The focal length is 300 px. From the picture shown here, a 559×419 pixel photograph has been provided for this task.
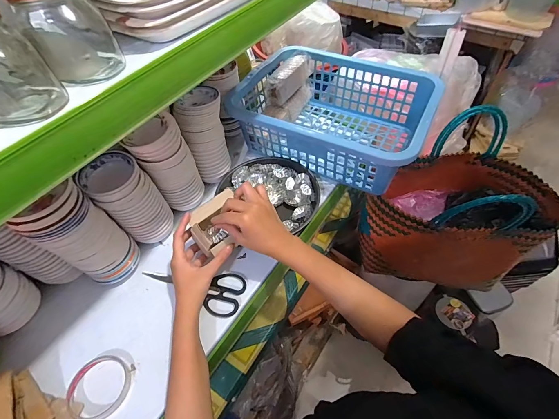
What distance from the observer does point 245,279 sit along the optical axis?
0.54 m

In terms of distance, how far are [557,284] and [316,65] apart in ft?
5.39

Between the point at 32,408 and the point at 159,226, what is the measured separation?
31.0cm

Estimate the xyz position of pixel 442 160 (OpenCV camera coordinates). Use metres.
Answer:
(0.422, -0.127, 0.755)

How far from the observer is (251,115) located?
2.016 ft

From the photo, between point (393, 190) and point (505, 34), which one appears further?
point (505, 34)

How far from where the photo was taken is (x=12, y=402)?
418 millimetres

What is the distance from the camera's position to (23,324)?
1.679 feet

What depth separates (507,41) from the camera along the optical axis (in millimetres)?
1495

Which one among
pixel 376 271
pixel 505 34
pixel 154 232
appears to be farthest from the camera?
pixel 505 34

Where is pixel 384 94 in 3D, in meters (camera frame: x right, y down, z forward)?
(0.263, -0.288, 0.732)

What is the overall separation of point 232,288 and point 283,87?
0.47m

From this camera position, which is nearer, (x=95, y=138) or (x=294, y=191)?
(x=95, y=138)

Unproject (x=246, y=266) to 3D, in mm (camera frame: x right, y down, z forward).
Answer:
(-62, 107, 561)

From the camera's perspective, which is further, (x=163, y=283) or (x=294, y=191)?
(x=294, y=191)

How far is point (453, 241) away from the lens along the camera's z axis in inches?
24.00

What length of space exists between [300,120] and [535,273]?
3.320 ft

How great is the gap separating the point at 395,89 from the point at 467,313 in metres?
0.79

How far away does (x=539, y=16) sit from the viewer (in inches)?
56.30

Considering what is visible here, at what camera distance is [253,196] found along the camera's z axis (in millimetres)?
471

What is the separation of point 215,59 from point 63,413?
524 mm

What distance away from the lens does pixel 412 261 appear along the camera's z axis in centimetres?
74.1

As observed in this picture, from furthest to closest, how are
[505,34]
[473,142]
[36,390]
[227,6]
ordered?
[473,142], [505,34], [36,390], [227,6]
